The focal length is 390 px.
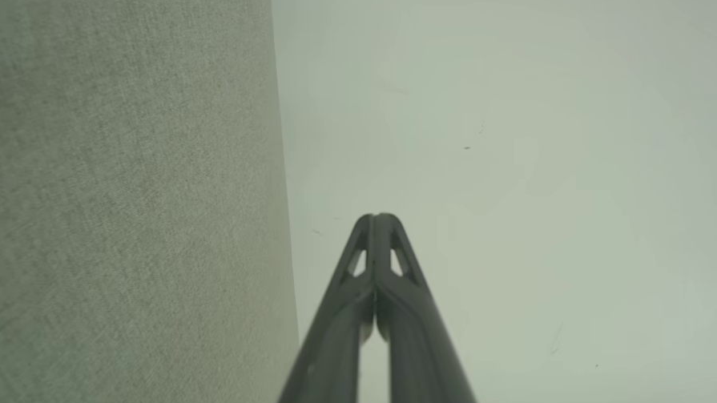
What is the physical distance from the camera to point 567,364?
708 millimetres

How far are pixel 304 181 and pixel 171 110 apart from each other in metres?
0.47

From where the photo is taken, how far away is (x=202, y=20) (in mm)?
187

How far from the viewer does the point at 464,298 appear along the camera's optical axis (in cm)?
68.1

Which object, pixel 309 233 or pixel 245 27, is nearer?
pixel 245 27

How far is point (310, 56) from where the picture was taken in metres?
0.54

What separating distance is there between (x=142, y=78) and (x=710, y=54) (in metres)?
0.60

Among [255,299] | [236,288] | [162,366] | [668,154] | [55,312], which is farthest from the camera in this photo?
[668,154]

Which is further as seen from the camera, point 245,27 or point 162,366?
point 245,27

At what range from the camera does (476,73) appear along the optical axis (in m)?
0.51

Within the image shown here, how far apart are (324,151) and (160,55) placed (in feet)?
1.48

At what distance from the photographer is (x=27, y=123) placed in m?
0.11

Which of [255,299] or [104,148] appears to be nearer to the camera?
[104,148]

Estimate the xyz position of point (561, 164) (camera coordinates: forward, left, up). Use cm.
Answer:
(54.5, -28.8, 5.3)

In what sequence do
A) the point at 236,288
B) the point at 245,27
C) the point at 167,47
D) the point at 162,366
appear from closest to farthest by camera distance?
1. the point at 167,47
2. the point at 162,366
3. the point at 245,27
4. the point at 236,288

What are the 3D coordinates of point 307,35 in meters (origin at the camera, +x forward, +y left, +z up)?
(0.529, 0.072, 0.229)

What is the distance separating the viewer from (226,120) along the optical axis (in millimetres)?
226

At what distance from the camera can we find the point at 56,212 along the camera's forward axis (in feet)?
0.41

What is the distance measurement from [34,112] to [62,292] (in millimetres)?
61

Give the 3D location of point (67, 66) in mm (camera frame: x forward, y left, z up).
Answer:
(121, 93, 43)

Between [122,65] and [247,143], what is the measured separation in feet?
0.39

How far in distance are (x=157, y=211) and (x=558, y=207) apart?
559 millimetres

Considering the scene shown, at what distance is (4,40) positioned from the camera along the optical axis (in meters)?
0.10
